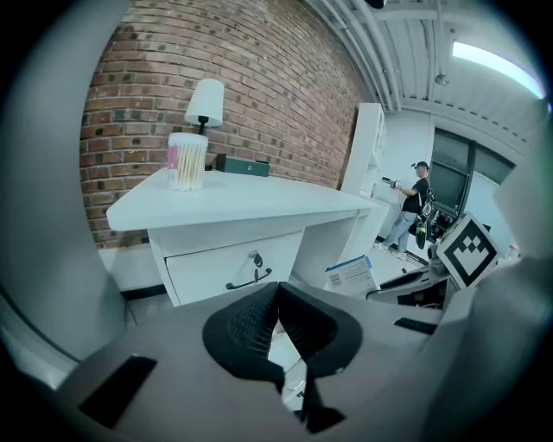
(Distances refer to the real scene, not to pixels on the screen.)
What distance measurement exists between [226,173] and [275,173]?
490mm

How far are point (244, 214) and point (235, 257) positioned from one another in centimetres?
14.1

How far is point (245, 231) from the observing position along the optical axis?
24.2 centimetres

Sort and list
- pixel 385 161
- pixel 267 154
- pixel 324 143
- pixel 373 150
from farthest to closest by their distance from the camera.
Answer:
pixel 385 161
pixel 373 150
pixel 324 143
pixel 267 154

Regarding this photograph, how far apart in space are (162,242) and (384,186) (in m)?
3.23

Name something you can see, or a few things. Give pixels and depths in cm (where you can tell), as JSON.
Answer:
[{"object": "box", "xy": [352, 274], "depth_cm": 20.6}, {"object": "person", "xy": [413, 207]}]

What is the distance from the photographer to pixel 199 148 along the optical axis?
0.15 m

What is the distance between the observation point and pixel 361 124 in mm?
1320

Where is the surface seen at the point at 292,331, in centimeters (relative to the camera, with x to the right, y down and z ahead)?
(1.0, 8.5, 8.0)

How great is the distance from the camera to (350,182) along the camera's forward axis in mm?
1573

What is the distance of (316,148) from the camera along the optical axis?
3.720 ft

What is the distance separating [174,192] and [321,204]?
28.1cm

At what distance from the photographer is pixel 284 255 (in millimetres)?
364

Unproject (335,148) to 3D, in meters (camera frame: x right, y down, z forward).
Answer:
(0.663, -0.830, 1.363)

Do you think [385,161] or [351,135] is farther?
[385,161]

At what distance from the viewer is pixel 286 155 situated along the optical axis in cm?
94.2

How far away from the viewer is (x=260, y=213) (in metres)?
0.17

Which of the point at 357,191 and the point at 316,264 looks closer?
the point at 316,264
